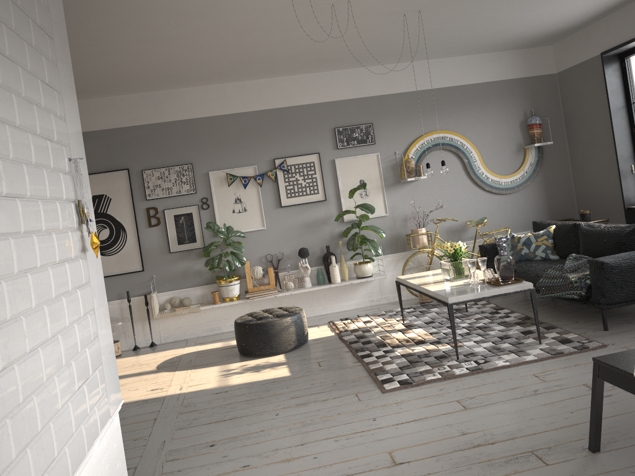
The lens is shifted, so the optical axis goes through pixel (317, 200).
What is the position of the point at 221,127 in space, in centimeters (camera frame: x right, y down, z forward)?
(-118, -89, 671)

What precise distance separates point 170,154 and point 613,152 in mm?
5281

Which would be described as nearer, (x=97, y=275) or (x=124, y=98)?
(x=97, y=275)

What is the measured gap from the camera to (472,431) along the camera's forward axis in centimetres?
306

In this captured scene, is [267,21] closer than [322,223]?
Yes

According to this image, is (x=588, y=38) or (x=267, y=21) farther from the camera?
(x=588, y=38)

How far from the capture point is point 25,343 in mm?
1631

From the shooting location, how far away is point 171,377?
16.6 ft

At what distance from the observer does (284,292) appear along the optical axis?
6519 millimetres

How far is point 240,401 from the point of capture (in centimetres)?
412

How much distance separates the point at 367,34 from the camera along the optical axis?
5.56 meters

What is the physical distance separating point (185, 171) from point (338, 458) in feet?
14.4

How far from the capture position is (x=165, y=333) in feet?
21.5

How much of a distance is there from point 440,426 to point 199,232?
415 centimetres

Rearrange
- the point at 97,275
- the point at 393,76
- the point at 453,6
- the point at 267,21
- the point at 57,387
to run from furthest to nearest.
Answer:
1. the point at 393,76
2. the point at 453,6
3. the point at 267,21
4. the point at 97,275
5. the point at 57,387

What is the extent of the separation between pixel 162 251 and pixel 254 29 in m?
3.02

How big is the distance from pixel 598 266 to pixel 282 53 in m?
3.63

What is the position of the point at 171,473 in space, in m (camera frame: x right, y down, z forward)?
(-0.82, 1.54, 3.10)

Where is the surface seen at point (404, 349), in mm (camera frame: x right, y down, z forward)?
(754, 1289, 4751)

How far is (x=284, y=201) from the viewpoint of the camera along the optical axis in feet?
22.2

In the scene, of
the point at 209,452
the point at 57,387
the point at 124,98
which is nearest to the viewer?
the point at 57,387

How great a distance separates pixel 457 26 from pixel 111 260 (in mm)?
4710

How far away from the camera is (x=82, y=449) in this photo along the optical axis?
198 cm
